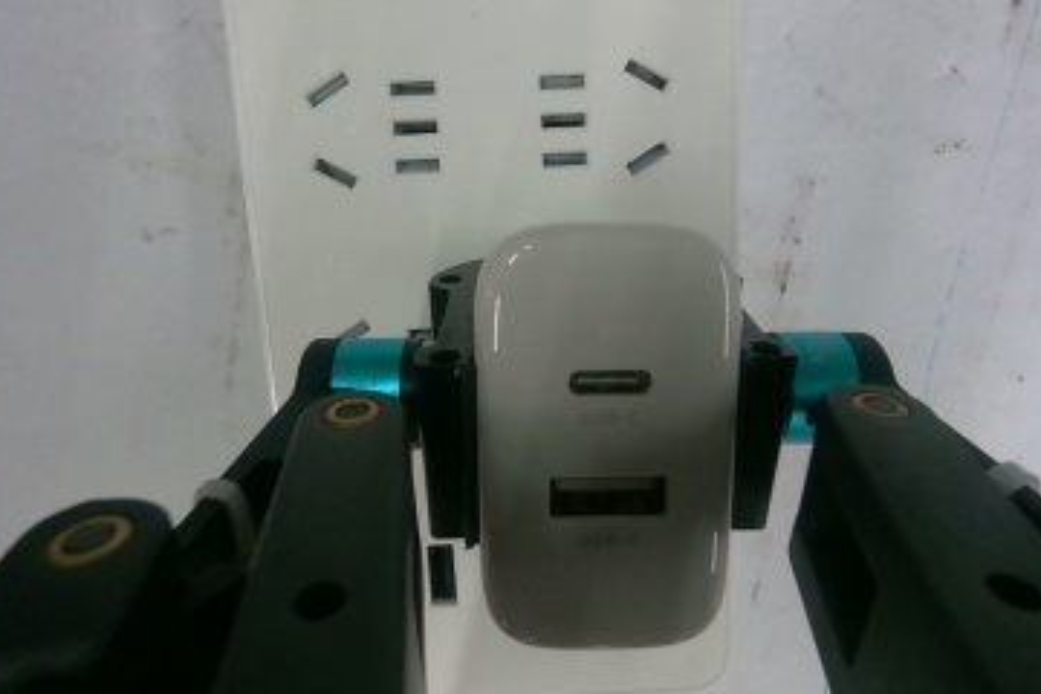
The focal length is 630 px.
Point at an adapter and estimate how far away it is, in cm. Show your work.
Position in the image: (608, 310)
Edges: (607, 226), (607, 646)
Apparent span = 646 − 226 = 420 px
Physical span ≈ 6.0 cm
Depth = focal length × physical span / apparent span = 630 × 6.0 / 420 = 9.0 cm
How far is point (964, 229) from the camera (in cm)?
14.0
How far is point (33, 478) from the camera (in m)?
0.147
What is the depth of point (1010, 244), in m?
0.141
